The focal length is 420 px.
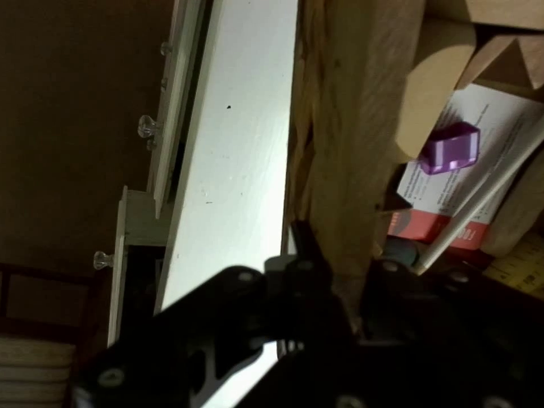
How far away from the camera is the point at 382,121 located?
98 millimetres

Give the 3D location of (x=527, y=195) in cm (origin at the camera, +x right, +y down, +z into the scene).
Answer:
(14.1, -0.5, 24.0)

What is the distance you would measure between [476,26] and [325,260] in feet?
0.432

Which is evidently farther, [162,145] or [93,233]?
[93,233]

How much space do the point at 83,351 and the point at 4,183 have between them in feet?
2.018

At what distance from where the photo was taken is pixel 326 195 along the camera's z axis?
0.416 feet

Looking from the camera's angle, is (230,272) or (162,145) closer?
(230,272)

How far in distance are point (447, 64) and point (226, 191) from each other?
0.306m

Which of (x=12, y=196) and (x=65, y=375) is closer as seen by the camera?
(x=65, y=375)

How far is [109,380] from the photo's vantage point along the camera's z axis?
8.0 cm

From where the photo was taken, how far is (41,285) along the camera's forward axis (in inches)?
57.43

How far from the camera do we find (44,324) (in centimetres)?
120.6

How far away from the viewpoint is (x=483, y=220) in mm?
254

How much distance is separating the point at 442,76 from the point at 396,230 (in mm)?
93

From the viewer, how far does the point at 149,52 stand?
1.211 metres

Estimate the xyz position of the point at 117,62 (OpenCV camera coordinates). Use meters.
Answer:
(-0.458, -0.419, 1.207)

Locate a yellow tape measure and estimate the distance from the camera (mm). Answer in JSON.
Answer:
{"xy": [531, 264], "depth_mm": 257}

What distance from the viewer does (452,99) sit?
8.50 inches
